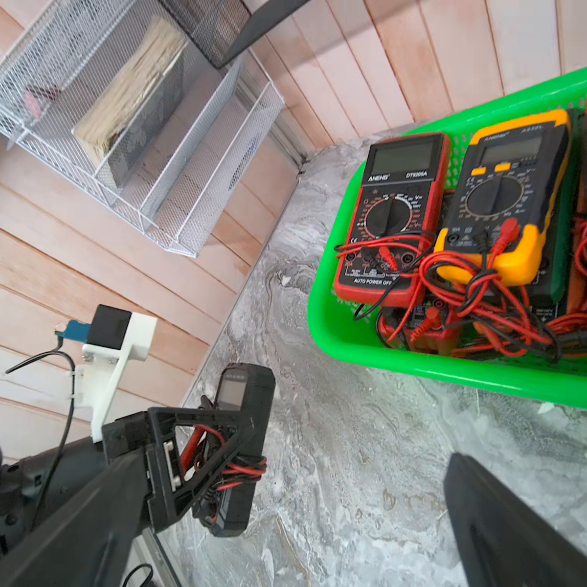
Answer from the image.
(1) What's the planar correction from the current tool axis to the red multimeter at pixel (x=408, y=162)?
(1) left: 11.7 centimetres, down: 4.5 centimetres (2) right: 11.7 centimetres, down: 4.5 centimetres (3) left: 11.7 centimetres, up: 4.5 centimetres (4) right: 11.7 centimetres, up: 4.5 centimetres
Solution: (4)
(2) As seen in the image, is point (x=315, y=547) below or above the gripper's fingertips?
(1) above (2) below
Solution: (2)
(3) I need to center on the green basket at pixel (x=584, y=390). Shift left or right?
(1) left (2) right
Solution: (2)
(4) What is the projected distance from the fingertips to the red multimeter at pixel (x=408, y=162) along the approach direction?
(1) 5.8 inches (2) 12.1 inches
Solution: (2)
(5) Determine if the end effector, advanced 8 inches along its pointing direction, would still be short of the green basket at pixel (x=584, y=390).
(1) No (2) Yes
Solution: (1)
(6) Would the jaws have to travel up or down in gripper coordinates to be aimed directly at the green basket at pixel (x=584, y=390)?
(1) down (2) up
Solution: (1)
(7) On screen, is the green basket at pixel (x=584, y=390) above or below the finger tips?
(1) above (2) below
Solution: (1)
